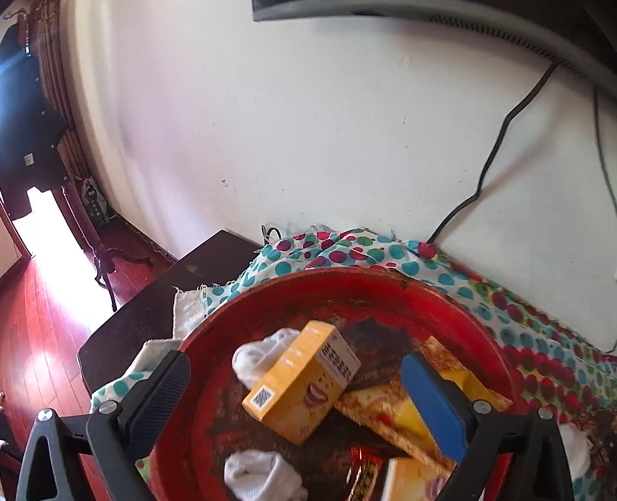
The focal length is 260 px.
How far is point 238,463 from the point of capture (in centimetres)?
13.1

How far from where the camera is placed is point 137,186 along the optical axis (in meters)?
0.959

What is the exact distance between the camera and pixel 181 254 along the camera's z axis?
3.365 feet

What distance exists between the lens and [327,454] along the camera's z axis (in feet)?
0.541

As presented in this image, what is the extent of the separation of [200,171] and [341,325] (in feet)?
1.732

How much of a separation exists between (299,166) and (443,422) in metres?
0.408

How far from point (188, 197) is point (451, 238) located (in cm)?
69.1

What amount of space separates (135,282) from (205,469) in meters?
1.258

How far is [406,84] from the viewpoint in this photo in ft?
0.810

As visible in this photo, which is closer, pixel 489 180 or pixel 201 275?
pixel 489 180

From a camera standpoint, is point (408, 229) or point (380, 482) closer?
point (380, 482)

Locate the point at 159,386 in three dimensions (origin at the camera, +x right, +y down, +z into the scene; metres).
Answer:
(-0.053, 0.047, 0.072)

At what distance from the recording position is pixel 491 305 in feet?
0.915

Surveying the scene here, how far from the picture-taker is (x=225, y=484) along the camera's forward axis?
138mm

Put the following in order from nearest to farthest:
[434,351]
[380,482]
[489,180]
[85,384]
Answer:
[380,482] < [434,351] < [489,180] < [85,384]

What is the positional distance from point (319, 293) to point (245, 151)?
0.329 m

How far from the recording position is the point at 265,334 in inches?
10.09

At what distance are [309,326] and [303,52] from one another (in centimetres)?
35.2

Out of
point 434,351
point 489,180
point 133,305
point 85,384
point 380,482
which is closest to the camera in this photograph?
point 380,482

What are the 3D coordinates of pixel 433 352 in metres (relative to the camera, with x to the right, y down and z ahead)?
(0.130, 0.100, 0.229)

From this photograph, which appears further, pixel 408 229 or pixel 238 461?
pixel 408 229

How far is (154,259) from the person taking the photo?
123.3 centimetres

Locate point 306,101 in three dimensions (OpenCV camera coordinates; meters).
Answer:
(0.000, -0.219, 0.338)
